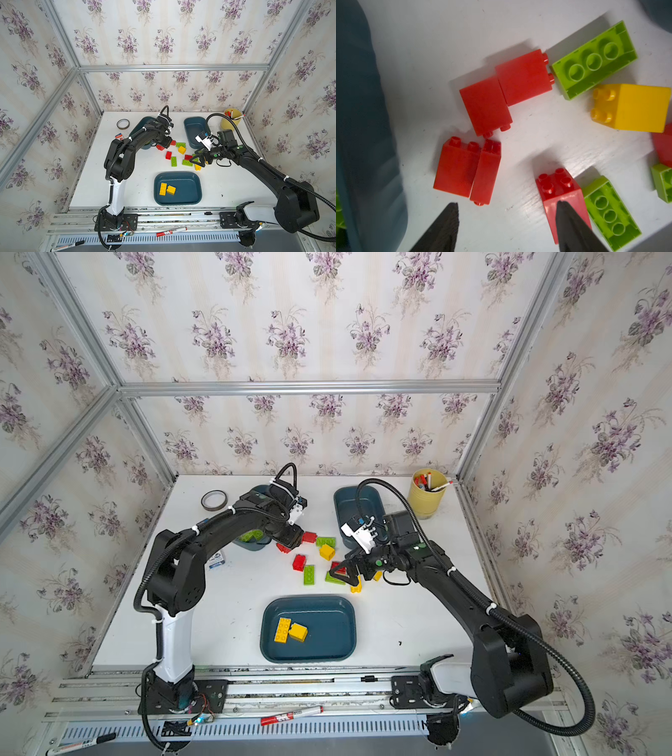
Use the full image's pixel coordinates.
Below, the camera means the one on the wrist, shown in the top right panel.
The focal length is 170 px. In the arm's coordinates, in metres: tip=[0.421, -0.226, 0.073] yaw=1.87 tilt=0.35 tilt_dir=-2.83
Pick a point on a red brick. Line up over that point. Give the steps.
Red brick: at (556, 188)
Where the gripper would land: (507, 164)
Offset right in the picture ≈ 0.041 m
Offset up in the picture ≈ -0.012 m
Picture right, in the arm's axes = (cos(yaw), sin(yaw)) = (cos(1.87), sin(1.87)) = (-0.295, 0.956)
Picture up, in the arm's axes = (-sin(yaw), cos(yaw)) = (-0.956, -0.295)
Move = offset right × picture right + offset up × picture up = 0.041 × (-0.295, 0.956) + (-0.012) × (-0.956, -0.295) = (-0.001, 0.043) m
Goal = tip + move = (0.421, -0.226) + (-0.001, 0.043) = (0.420, -0.183) m
Length of the move = √((-0.001)² + 0.043²) = 0.043 m
Lined up before moving (within 0.02 m)? 0.043 ≥ 0.02, so no
